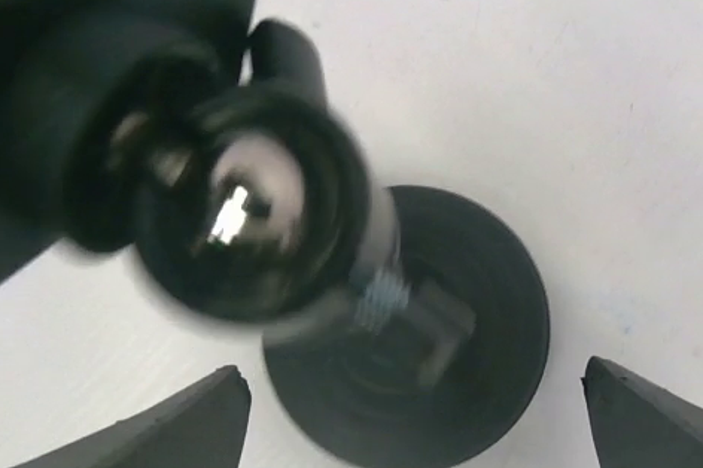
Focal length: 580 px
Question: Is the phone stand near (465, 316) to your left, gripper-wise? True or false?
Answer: False

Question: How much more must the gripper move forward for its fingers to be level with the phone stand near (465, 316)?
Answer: About 5.5 centimetres, forward only.

